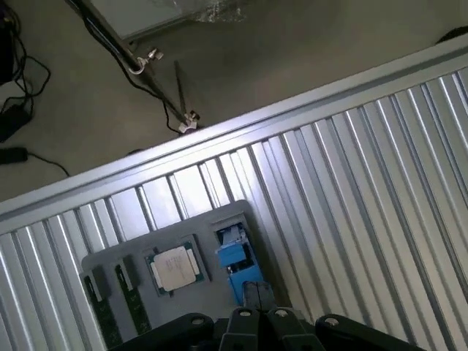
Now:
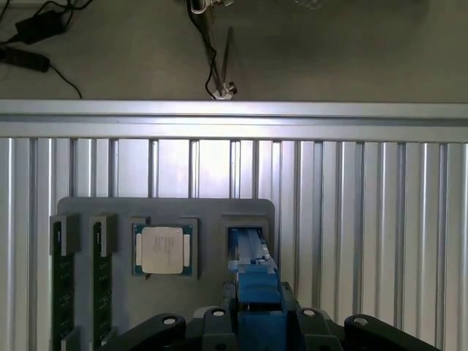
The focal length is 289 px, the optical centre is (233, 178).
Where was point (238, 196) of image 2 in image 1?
[219, 205]
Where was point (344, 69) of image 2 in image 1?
[288, 60]
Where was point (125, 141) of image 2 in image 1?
[116, 195]
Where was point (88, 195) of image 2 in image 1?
[103, 248]
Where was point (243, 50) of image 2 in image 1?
[194, 77]
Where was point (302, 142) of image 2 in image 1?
[252, 146]
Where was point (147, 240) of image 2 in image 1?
[160, 265]
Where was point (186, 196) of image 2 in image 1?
[179, 220]
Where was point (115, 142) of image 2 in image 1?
[109, 199]
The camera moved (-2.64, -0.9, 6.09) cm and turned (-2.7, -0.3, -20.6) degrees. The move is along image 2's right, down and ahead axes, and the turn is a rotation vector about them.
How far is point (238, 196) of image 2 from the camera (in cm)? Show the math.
Same point in image 1: (219, 205)
Lens distortion: small
Corrected for the turn = (219, 205) rotated by (2.7, 0.3, 20.6) degrees = (214, 185)
Disparity in x = 214 - 238 = -24 px
Pixels from centre = 214 - 233 = -19 px
Depth = (focal length * move right - pixels from centre * move ahead) / disparity = (289 * (-2.64) - (-19) * 6.09) / (-24) = (-762.96 - (-115.71)) / (-24) = -647.25 / (-24) = 27.0 cm
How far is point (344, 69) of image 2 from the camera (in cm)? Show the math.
Same point in image 1: (288, 60)
Lens distortion: small
Corrected for the turn = (288, 60) rotated by (2.7, 0.3, 20.6) degrees = (332, 72)
Disparity in x = 332 - 344 = -12 px
Pixels from centre = 332 - 233 = 99 px
Depth = (focal length * move right - pixels from centre * move ahead) / disparity = (289 * (-2.64) - 99 * 6.09) / (-12) = (-762.96 - 602.91) / (-12) = -1365.87 / (-12) = 113.8 cm
